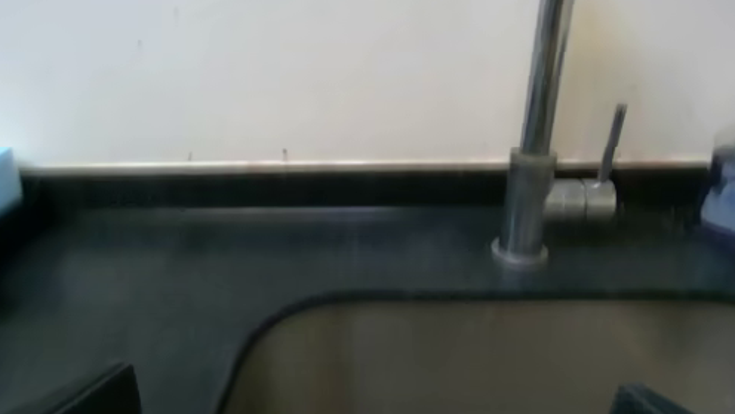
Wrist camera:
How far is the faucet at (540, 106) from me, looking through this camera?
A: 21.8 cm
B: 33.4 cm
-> B: 33.4 cm
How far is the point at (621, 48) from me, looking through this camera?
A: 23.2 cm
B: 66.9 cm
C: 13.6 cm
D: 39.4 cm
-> D: 39.4 cm
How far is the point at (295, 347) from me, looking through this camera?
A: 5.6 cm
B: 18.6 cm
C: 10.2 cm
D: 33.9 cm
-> D: 33.9 cm
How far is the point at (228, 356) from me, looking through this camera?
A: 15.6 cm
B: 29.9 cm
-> B: 29.9 cm
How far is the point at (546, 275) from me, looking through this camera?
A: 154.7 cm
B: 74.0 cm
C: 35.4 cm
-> C: 35.4 cm
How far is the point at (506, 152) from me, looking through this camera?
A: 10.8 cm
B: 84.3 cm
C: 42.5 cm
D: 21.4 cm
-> C: 42.5 cm
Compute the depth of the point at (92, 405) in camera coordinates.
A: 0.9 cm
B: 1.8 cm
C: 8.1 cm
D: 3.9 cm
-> C: 8.1 cm
